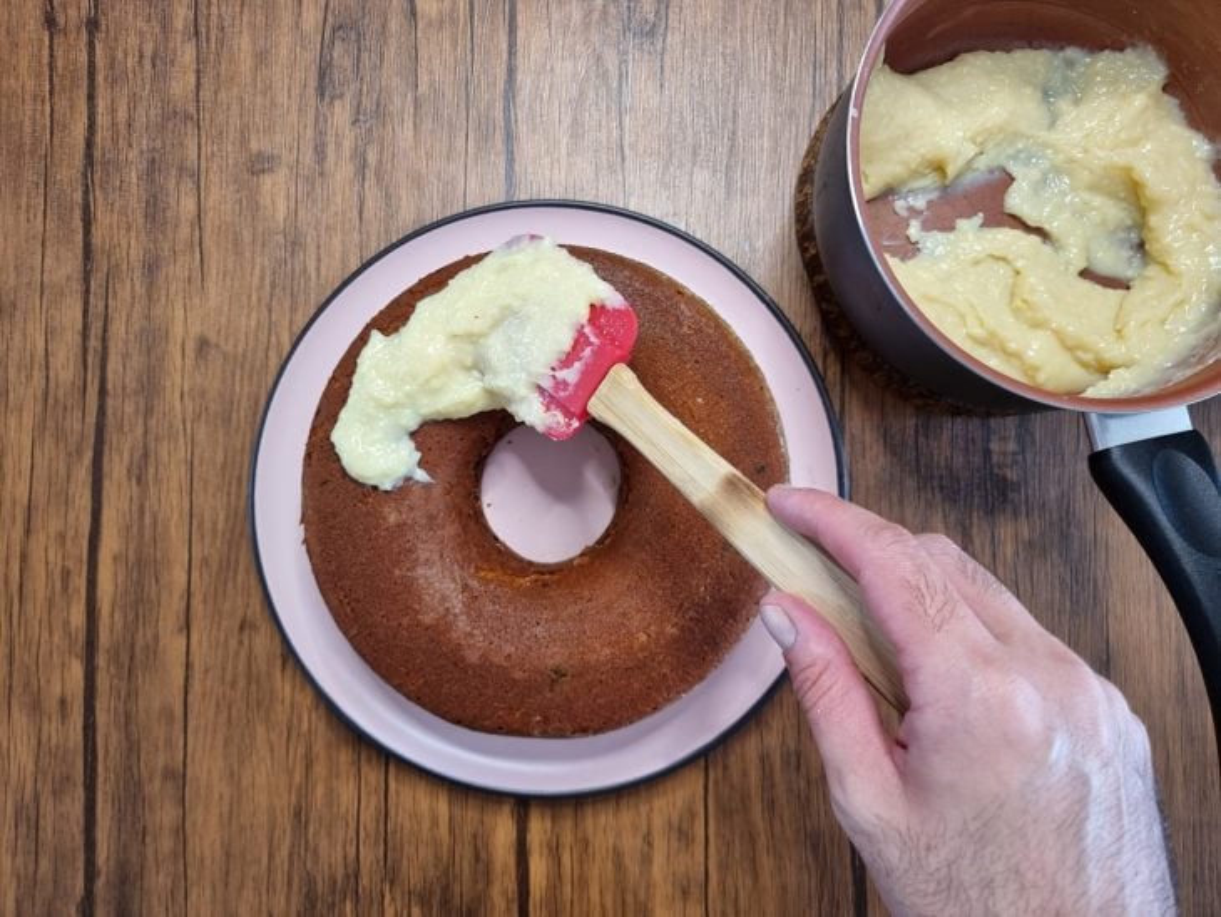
### Tell me the distance from the viewpoint to pixel (487, 609). Give it in meters.
I'd estimate 0.686 m.

### Give me the depth of the browned cake crust at pixel (534, 609). Give it in meters.
I'd estimate 0.689 m.

### What is the depth value of the red silicone spatula at pixel (710, 484)? Give it in meters.
That's 0.649 m.

